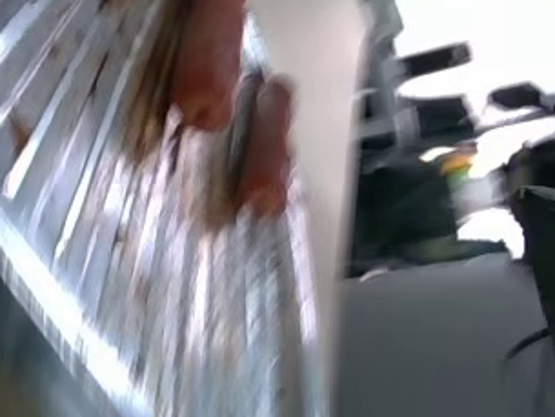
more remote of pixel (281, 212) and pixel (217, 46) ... pixel (281, 212)
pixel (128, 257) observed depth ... 11.6 centimeters
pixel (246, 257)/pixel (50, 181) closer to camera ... pixel (50, 181)
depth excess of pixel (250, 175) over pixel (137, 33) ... 5.1 centimeters
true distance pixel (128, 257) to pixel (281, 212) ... 9.4 centimeters
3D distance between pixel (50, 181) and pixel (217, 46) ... 7.8 centimeters
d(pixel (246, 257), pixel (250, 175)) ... 2.2 centimeters
